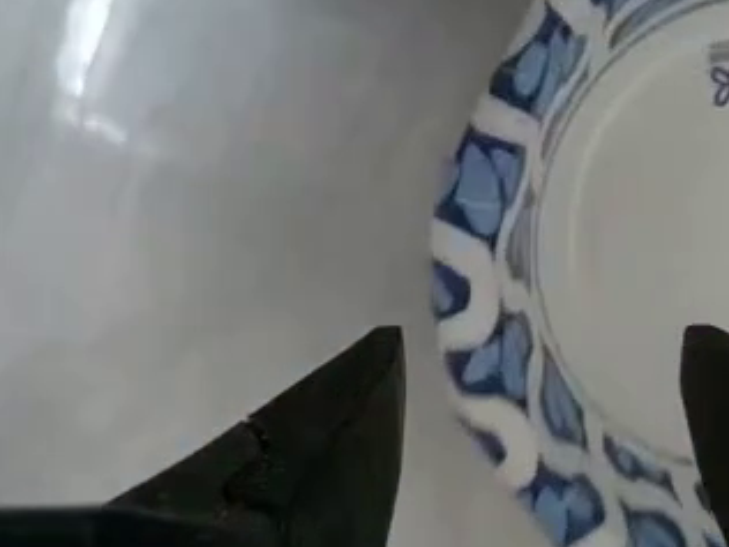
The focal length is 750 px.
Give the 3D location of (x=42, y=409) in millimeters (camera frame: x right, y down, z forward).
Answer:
(-77, 33, 197)

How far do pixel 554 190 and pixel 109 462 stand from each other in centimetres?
13.2

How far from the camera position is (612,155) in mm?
187

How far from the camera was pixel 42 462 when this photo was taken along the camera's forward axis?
7.87 inches

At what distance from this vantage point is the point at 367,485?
84 mm

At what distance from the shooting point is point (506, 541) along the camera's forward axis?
21.5 cm

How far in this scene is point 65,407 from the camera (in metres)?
0.197

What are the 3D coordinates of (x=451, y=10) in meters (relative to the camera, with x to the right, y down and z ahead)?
(0.021, -0.065, 0.180)

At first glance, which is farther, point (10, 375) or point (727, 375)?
point (10, 375)

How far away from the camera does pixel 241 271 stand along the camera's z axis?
19.2 cm

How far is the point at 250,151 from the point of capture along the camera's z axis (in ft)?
0.608

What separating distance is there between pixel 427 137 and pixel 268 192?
0.136ft

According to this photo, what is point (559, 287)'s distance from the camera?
0.630 ft

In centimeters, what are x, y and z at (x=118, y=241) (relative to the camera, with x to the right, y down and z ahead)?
(-5.7, -0.8, 18.8)

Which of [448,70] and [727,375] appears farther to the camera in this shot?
[448,70]

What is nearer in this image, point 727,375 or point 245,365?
point 727,375

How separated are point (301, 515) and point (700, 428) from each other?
0.187 feet

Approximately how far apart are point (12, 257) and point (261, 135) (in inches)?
2.52

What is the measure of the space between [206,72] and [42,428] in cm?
9.6

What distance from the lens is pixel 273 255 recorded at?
19.1cm
